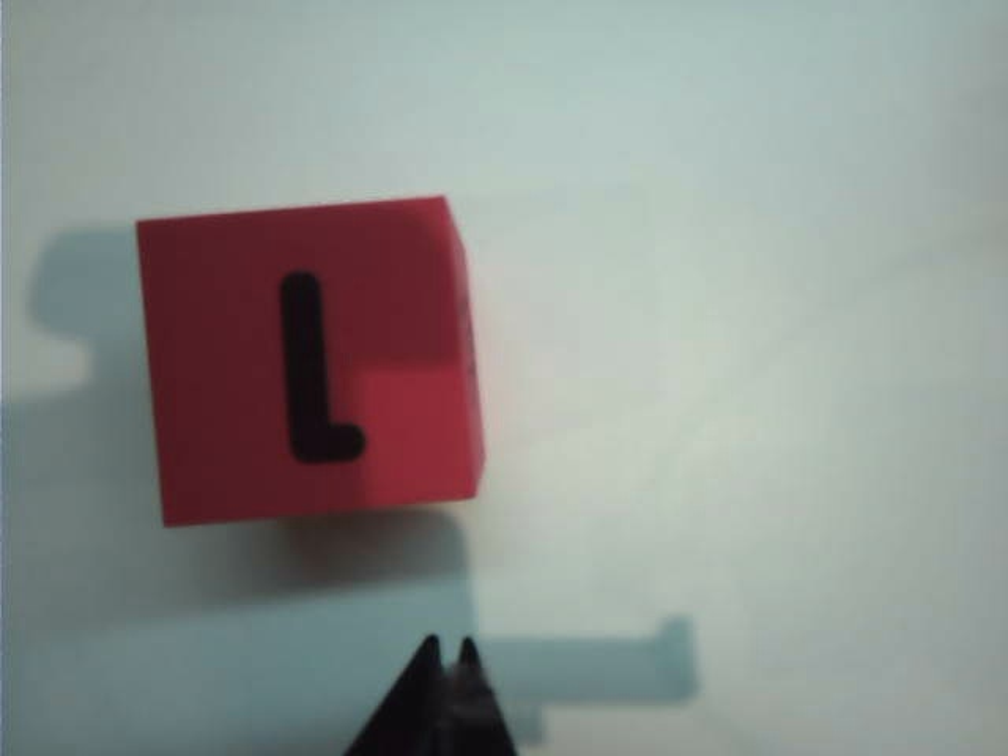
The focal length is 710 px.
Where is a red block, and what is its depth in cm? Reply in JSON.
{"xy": [312, 361], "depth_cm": 11.5}
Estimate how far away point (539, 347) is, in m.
0.164
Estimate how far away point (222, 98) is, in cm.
16.5
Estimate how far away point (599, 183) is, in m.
0.165
